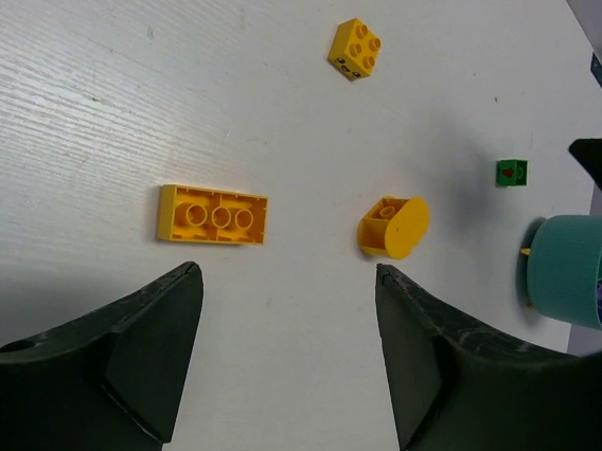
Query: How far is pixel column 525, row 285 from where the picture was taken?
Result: It's about 57.9 centimetres away.
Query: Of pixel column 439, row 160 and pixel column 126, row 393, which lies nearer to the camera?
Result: It looks like pixel column 126, row 393 is nearer.
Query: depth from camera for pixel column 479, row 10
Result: About 45.2 centimetres.
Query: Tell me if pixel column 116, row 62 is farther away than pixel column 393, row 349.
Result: yep
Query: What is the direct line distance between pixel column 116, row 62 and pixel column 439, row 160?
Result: Somewhere around 31.5 centimetres.
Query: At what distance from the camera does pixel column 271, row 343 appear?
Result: Its depth is about 31.0 centimetres.
